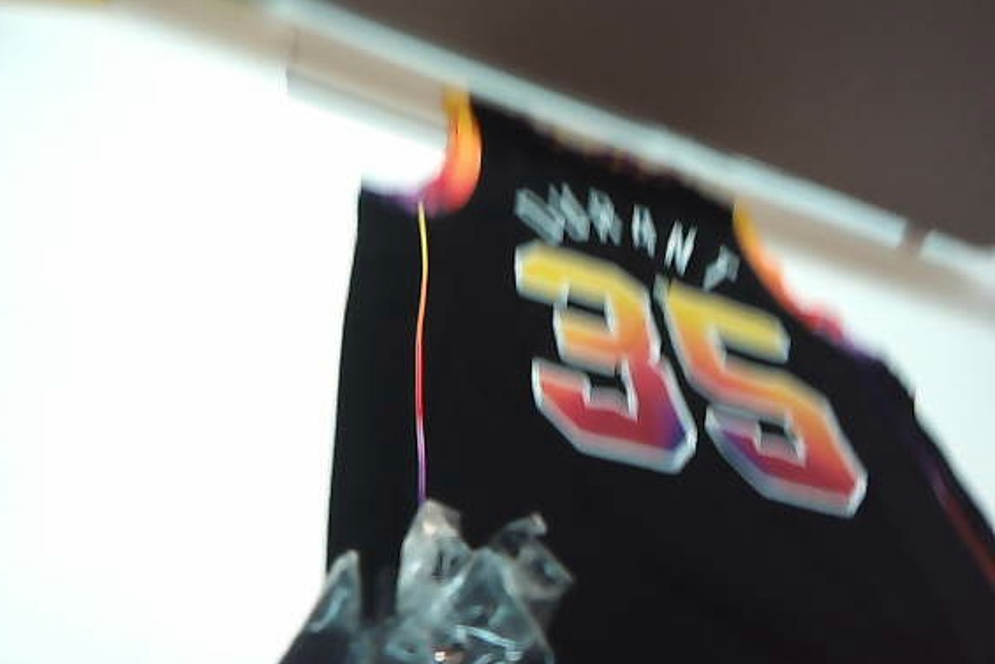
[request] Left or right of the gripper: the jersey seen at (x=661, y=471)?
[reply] Right, I think.
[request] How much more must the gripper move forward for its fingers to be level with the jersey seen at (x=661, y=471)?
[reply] 254mm along the approach axis.
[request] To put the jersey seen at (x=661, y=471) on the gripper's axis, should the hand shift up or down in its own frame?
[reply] It's down.
